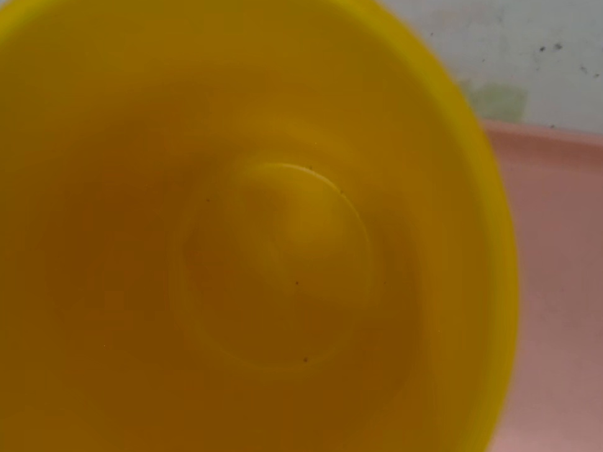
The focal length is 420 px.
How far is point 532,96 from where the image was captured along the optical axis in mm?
147

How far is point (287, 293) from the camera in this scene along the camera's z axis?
14.2 cm

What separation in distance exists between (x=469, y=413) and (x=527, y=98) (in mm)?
130

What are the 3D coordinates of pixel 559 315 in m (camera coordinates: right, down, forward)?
(0.086, 0.028, 0.140)

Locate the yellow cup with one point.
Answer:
(198,260)

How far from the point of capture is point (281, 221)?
0.470 feet

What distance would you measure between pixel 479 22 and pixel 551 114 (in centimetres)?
3.8

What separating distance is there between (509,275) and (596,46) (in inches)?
5.44

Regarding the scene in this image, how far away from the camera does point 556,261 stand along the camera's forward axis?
0.461 feet

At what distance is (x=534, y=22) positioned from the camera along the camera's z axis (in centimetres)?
14.8

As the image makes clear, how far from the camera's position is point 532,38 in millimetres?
148

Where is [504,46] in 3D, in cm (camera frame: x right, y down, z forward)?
(6.8, -5.6, 14.9)

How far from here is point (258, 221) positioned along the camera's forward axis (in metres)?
0.144

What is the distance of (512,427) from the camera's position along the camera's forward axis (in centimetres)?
13.9

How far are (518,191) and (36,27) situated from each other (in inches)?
5.42
